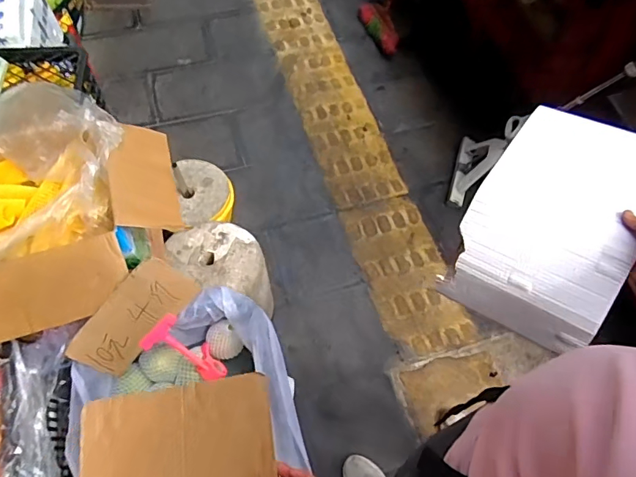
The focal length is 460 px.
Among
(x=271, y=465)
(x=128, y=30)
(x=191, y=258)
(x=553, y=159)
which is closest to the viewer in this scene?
(x=271, y=465)

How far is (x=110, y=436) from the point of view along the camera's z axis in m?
0.683

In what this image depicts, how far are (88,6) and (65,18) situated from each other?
40.8 centimetres

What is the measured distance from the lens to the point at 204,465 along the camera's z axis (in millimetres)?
642

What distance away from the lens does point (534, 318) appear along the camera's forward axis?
0.721 meters

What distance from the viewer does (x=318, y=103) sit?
2.085m

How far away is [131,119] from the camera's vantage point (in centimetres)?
202.1

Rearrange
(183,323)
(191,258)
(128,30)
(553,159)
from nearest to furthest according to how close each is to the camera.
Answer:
(553,159), (183,323), (191,258), (128,30)

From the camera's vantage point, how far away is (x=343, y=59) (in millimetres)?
2238

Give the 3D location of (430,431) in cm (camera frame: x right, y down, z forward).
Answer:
(33.6, 57.7, 137.2)

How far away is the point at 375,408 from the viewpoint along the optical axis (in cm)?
143.7

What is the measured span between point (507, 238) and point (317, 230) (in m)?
1.034

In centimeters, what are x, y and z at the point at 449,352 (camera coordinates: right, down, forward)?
(43.9, 38.0, 153.1)

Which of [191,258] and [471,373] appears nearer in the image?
[191,258]

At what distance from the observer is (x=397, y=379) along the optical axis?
1468 millimetres

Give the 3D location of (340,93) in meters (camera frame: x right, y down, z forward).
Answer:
(0.103, -0.661, 2.093)

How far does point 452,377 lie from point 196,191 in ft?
3.395

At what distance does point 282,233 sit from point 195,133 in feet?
2.130

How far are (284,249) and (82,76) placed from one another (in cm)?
83.3

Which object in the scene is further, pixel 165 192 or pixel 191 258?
pixel 191 258

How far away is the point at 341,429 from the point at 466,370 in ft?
1.490

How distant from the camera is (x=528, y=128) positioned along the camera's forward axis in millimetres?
819

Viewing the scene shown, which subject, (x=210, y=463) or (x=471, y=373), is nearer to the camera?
(x=210, y=463)
